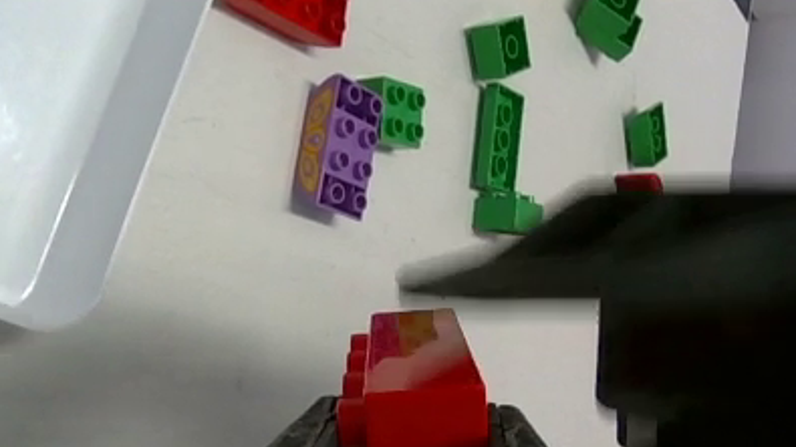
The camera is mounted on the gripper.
Prompt: Give the 3D distance separating the green brick at (404, 101) and the purple brick at (345, 113). Round it.
Response: Roughly 4 cm.

Prompt: width of the purple brick at (345, 113)? Round it.
Response: Maybe 4 cm.

Prompt: Roughly how long would you say the purple brick at (345, 113) is? Round it.
Response: Roughly 6 cm at its longest.

